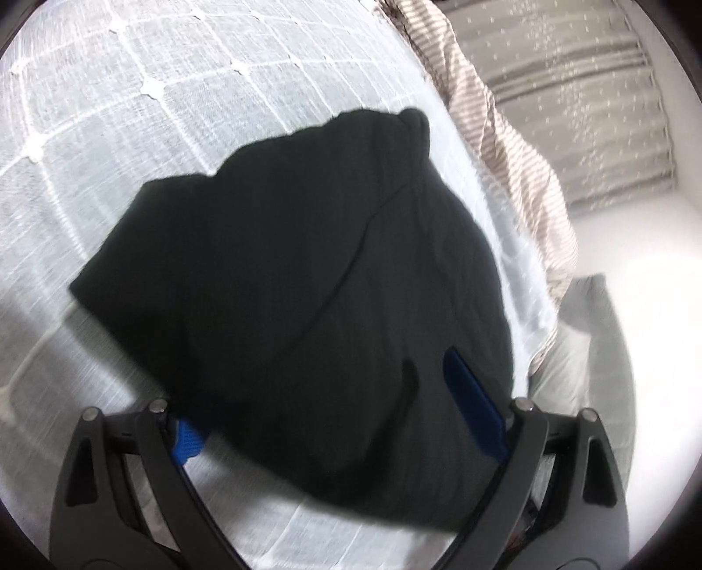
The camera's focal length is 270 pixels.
Input: If I'm looking through this camera, how far away is the surface at (x=528, y=94)? [inches] A rough figure will do. Answer in a sentence.
Output: The distance between the lens and the surface at (x=528, y=94) is 53 inches.
Input: I want to know how far the surface at (x=503, y=215) is from the camera. [inches] A rough figure will do. Answer in a sentence.
Output: The estimated depth of the surface at (x=503, y=215) from the camera is 28 inches.
Input: How far are the surface at (x=198, y=187) and the surface at (x=504, y=134) from each other? [inches] A rough figure will do. Answer in a sentence.
Output: The 3D distance between the surface at (x=198, y=187) and the surface at (x=504, y=134) comes to 36 inches.
Input: How much is the distance from the surface at (x=528, y=94) to the surface at (x=288, y=499)? [inches] A rough figure will do. Answer in a sentence.
Output: The vector from the surface at (x=528, y=94) to the surface at (x=288, y=499) has a length of 98 inches.
